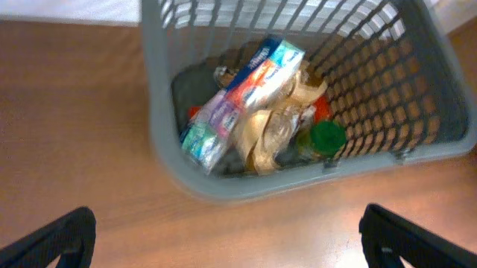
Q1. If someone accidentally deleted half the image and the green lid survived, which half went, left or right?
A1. left

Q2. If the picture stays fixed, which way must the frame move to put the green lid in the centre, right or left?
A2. right

